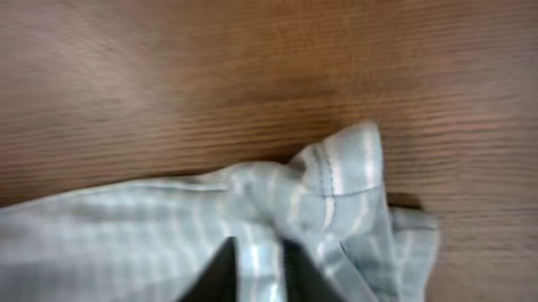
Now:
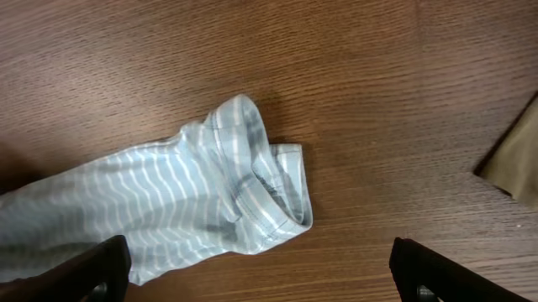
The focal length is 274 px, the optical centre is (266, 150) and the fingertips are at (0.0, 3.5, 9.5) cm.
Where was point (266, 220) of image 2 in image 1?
out of view
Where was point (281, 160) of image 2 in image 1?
[403, 241]
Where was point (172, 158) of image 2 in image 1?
[208, 215]
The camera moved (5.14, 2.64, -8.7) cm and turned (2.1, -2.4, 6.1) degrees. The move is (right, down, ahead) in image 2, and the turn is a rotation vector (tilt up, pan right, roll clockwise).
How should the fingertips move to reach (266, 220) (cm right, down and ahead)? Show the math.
Same point in image 1: out of view, so can't triangulate
Estimated depth ≈ 19.4 cm
Right of the camera = (x - centre x) × depth / focal length = (266 - 266) × 19.4 / 274 = 0.0 cm
Down from the camera = (y - centre y) × depth / focal length = (220 - 150) × 19.4 / 274 = 5.0 cm
Offset = (right, down, depth) - fingertips = (0.0, 5.0, 19.4) - (0.0, 3.5, 9.5) = (0.0, 1.5, 9.9) cm
Would the fingertips close on that exact spot? no
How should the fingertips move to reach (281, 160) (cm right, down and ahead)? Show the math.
Same point in image 1: (403, 241)
Lens distortion: small
Without the rotation = (403, 241) rotated by (-2.1, 2.4, -6.1) degrees = (429, 238)
Disparity in x = 429 - 281 = 148 px
Pixels from centre = 429 - 266 = 163 px
Depth = (focal length × move right - pixels from centre × move ahead) / disparity = (274 × 5.14 - 163 × (-8.7)) / 148 = (1408.36 - (-1418.1)) / 148 = 2826.46 / 148 = 19.1 cm
Right of the camera = (x - centre x) × depth / focal length = (281 - 266) × 19.1 / 274 = 1.0 cm
Down from the camera = (y - centre y) × depth / focal length = (160 - 150) × 19.1 / 274 = 0.7 cm
Offset = (right, down, depth) - fingertips = (1.0, 0.7, 19.1) - (0.0, 3.5, 9.5) = (1.0, -2.8, 9.6) cm
Would the fingertips close on that exact spot? no
